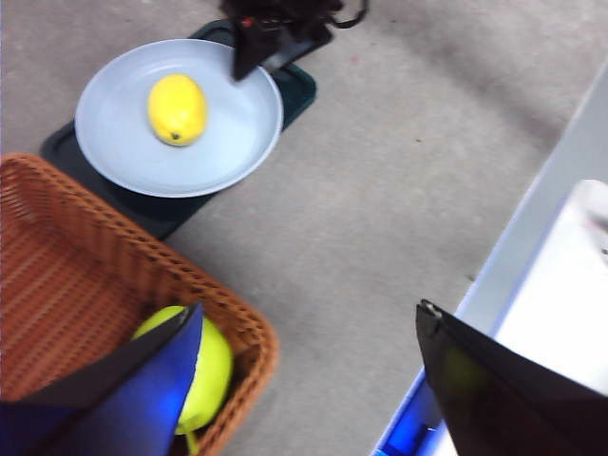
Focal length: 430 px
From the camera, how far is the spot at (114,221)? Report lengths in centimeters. 34.5 cm
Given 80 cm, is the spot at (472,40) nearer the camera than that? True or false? True
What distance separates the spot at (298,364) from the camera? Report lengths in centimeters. 37.0 cm
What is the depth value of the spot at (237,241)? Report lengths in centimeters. 41.4 cm
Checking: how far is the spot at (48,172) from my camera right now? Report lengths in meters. 0.362 m
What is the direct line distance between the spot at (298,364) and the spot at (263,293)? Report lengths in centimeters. 7.0 cm
